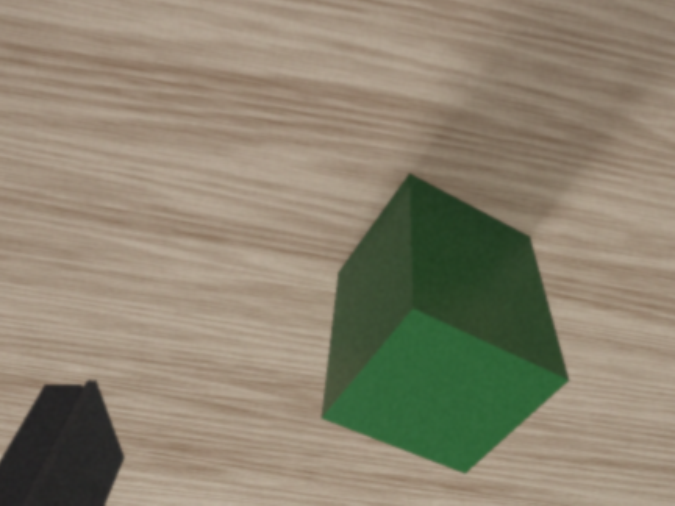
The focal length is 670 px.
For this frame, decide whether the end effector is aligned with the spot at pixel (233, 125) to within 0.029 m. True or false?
False
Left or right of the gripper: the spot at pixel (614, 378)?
right
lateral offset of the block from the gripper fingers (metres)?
right 0.007
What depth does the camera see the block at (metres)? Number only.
0.123
